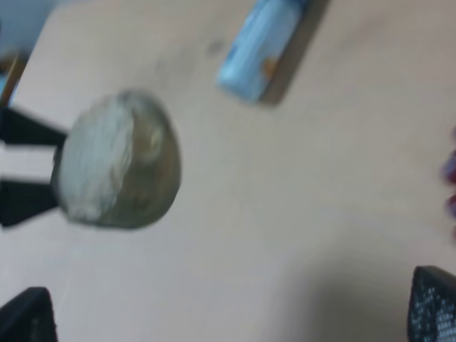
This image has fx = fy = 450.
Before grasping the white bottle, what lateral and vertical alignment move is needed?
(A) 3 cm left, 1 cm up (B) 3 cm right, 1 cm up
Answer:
(B) 3 cm right, 1 cm up
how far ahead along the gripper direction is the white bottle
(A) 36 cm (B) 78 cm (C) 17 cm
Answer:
(A) 36 cm
